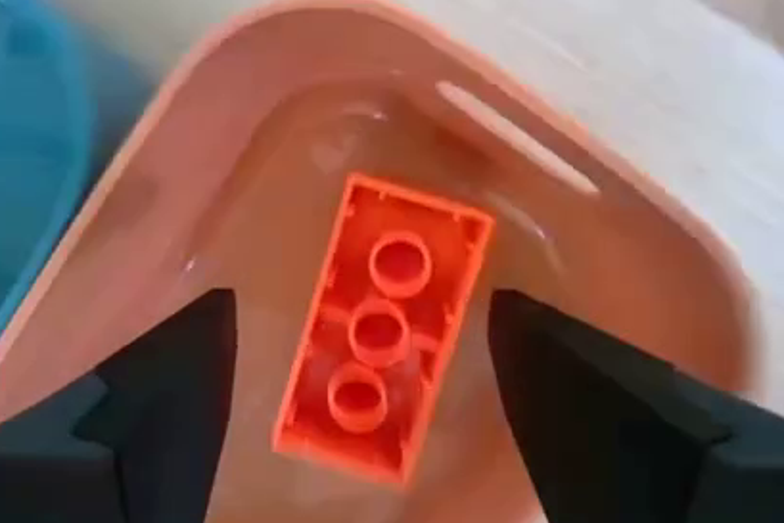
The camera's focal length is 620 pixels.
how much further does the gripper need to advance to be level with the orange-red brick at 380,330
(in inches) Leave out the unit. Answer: 0.5
